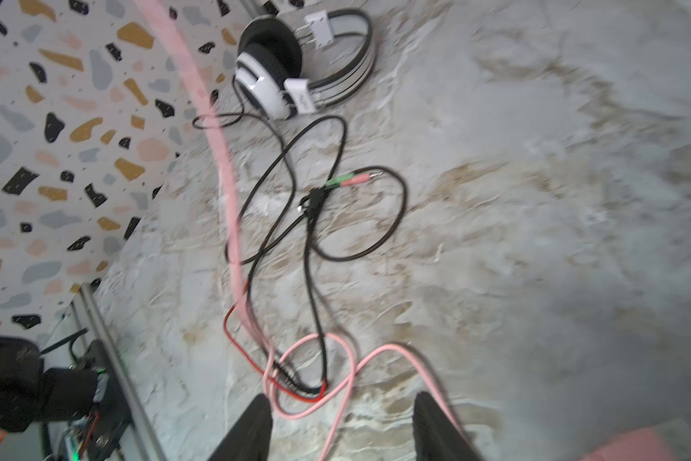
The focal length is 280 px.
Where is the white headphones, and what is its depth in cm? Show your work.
Position in the image: (283, 94)
Opposite edges: (236, 70), (375, 58)
Apparent size = sqrt((375 - 236)**2 + (70 - 58)**2) = 140 px
Physical size ~ 19.5 cm
Depth = focal length * physical size / apparent size = 280 * 19.5 / 140 = 39.0 cm
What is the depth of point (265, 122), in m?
0.48
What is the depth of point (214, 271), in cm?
39.6
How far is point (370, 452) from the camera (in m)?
0.21
